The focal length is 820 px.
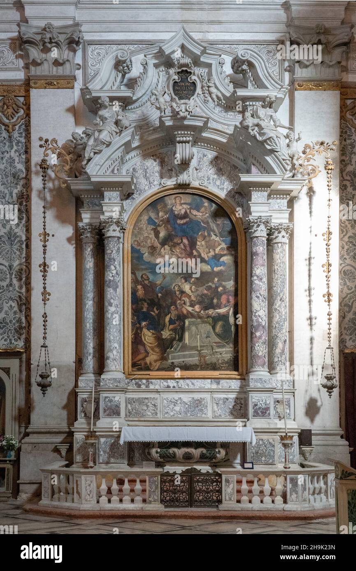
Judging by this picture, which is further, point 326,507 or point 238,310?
point 238,310

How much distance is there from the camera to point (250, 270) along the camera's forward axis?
13.4m

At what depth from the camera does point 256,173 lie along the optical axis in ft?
43.8

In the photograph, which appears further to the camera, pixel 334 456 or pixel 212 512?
pixel 334 456

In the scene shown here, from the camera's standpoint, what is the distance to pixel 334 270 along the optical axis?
13789 mm

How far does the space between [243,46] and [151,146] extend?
93.9 inches

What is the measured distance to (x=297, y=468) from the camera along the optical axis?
12.3m

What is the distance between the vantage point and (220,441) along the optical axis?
483 inches

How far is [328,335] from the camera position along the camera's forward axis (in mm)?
13492

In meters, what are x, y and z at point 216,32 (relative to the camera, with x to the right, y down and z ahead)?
(0.66, -4.38, 14.21)

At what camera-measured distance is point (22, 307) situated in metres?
13.9

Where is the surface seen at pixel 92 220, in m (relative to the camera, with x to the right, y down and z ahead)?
(-1.41, -1.07, 13.55)

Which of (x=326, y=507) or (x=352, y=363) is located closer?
(x=326, y=507)

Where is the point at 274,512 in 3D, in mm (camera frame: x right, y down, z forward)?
(1306, 3072, 11148)

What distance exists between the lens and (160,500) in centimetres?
1123

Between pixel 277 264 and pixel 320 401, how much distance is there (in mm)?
2361

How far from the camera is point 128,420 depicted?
13.2 m

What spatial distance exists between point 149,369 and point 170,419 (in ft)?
2.99

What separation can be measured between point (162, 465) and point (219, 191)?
461cm

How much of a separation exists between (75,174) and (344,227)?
15.2 ft

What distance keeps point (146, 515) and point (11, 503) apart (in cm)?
290
